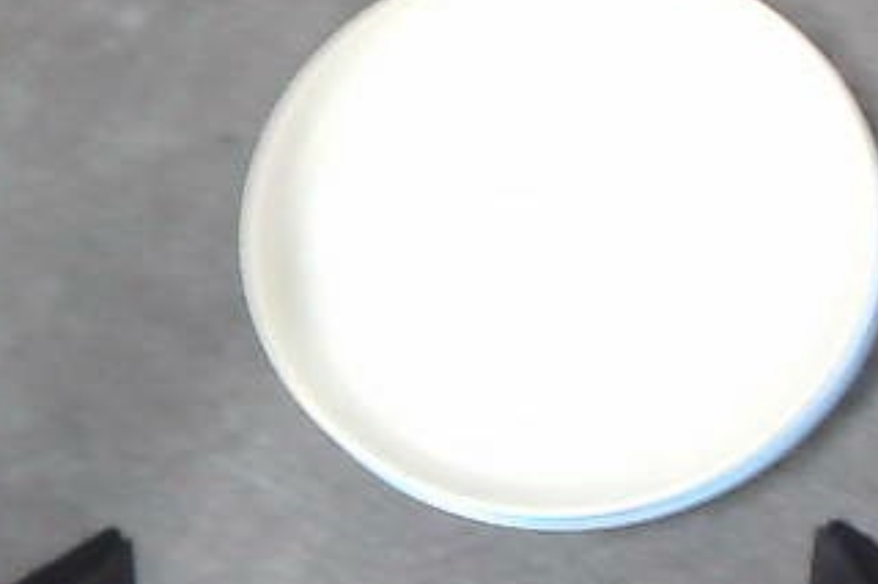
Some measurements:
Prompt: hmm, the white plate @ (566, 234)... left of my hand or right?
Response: right

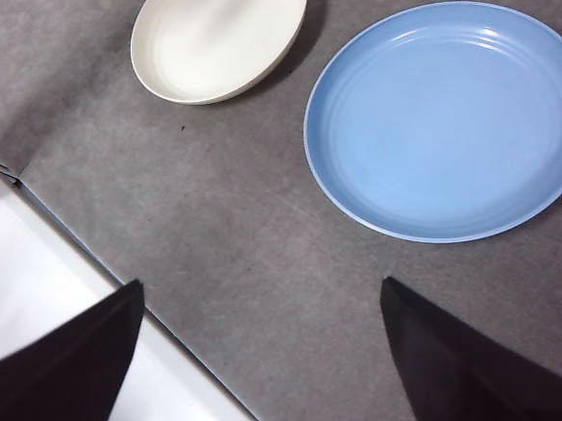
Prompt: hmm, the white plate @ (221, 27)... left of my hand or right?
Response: left

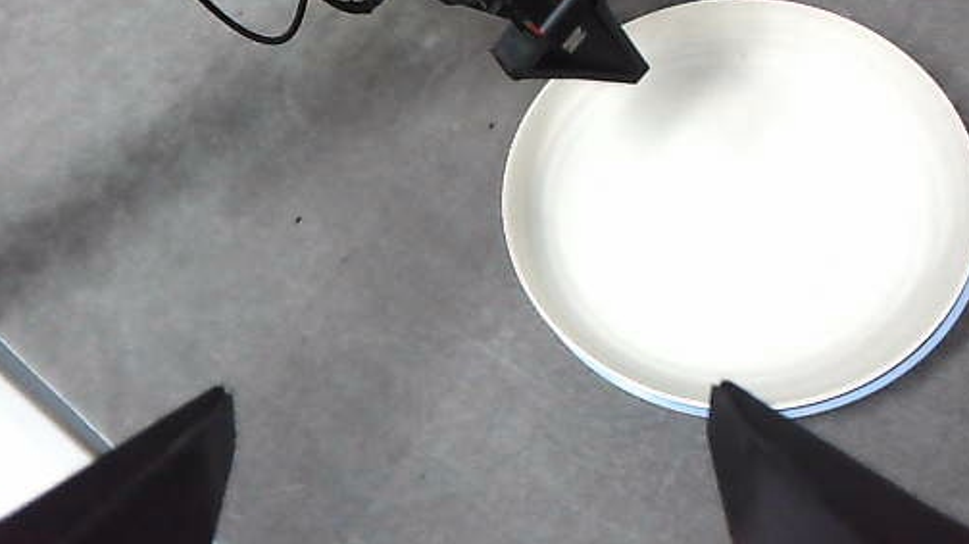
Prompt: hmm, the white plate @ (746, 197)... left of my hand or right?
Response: right

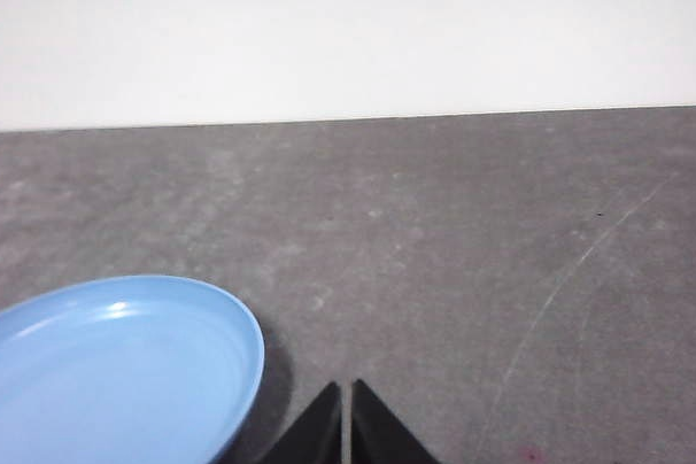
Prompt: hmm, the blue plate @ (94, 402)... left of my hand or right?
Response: left

